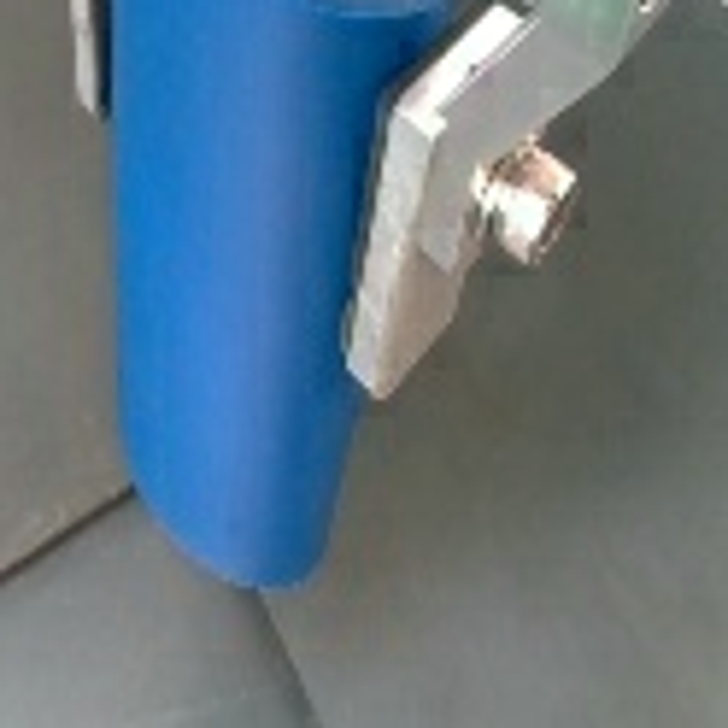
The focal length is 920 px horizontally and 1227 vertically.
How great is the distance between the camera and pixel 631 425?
0.23 metres

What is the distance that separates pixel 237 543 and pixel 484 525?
10.0 centimetres

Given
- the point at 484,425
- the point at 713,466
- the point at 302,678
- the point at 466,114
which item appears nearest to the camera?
the point at 466,114

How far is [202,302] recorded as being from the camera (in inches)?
5.36

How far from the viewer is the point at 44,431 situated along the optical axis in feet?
0.93

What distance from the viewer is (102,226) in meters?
0.28

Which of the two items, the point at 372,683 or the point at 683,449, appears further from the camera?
the point at 372,683

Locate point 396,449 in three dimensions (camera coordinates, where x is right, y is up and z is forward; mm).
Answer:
(8, -18, 265)

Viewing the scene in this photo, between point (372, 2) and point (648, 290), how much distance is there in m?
0.14

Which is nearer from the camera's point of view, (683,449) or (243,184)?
(243,184)

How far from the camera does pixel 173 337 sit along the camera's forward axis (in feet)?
0.47

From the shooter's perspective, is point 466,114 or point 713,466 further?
point 713,466

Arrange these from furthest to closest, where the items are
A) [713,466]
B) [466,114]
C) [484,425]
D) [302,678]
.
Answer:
[302,678] → [484,425] → [713,466] → [466,114]

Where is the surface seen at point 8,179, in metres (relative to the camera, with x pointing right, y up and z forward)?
(-0.107, 0.042, 0.266)

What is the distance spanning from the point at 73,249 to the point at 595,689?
17.5cm

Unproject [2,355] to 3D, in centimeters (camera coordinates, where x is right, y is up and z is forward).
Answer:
(-11.2, 0.2, 27.3)

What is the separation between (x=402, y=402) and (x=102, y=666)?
113mm

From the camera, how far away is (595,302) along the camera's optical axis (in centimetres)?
24.0

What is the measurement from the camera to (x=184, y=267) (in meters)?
0.13

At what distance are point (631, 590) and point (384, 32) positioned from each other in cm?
14.8

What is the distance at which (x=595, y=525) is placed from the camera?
236 mm

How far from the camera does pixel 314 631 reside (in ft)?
0.90
